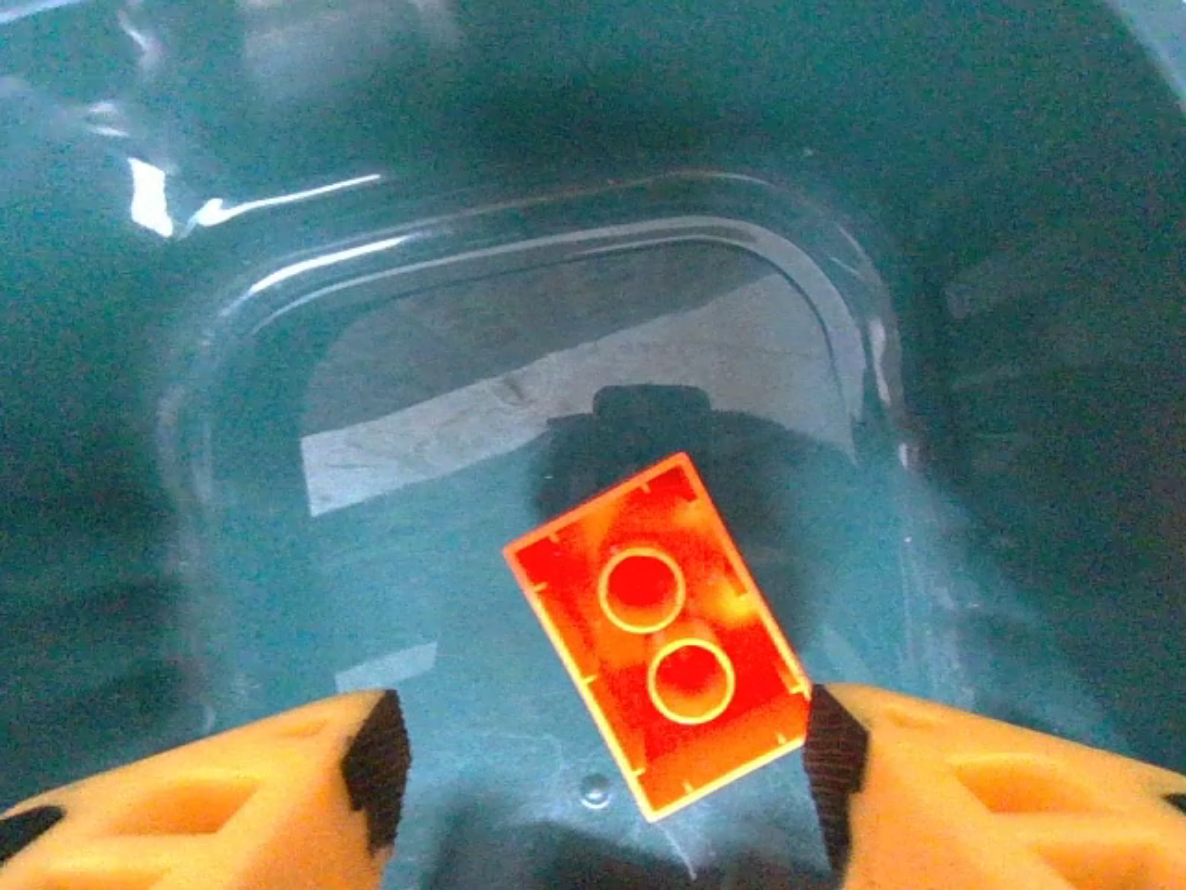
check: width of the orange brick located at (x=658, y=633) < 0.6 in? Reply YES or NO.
NO
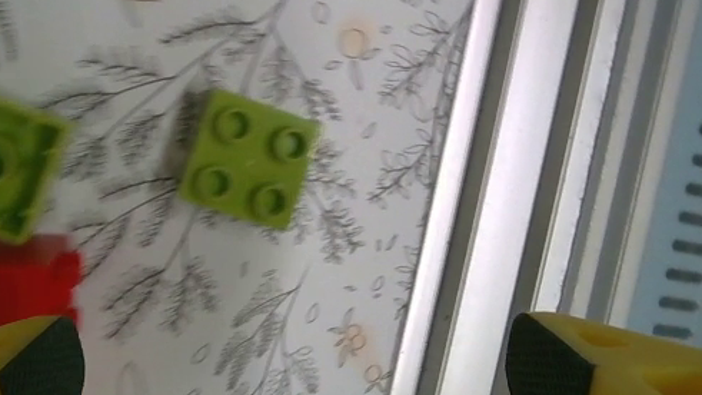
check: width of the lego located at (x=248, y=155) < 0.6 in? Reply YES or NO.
NO
